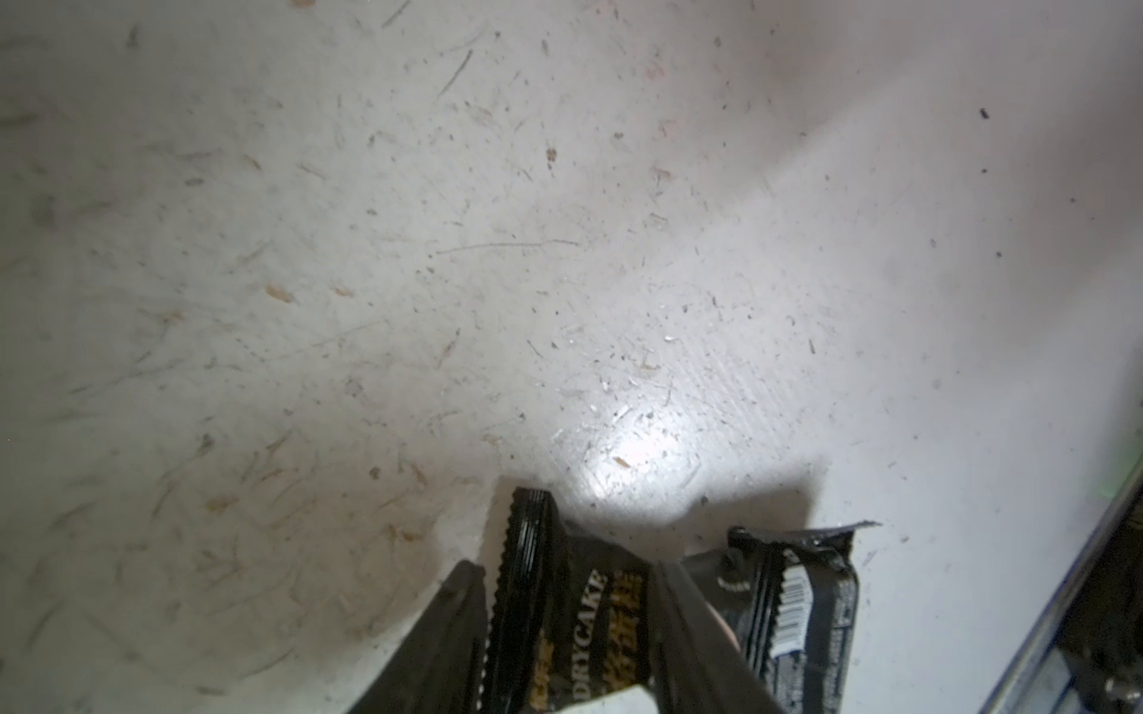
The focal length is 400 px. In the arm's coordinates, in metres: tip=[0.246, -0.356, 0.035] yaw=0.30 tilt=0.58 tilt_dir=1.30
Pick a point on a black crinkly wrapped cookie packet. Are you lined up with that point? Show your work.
Black crinkly wrapped cookie packet: pixel (575, 618)
Going straight down, the gripper lands at: (561, 566)
Gap right in the image ≈ 0.002 m
Gap up in the image ≈ -0.011 m
Image right, in the arm's axes = (cos(yaw), sin(yaw)) = (cos(0.30), sin(0.30)) = (0.955, 0.296)
Image up, in the arm's axes = (-sin(yaw), cos(yaw)) = (-0.296, 0.955)
Move = gap right × image right + gap up × image up = 0.002 × (0.955, 0.296) + (-0.011) × (-0.296, 0.955) = (0.005, -0.010) m
Goal = tip + move = (0.246, -0.356) + (0.005, -0.010) = (0.251, -0.366) m
Length of the move = √(0.005² + (-0.010)²) = 0.011 m
Lined up (within 0.02 m)? 0.011 < 0.02, so yes
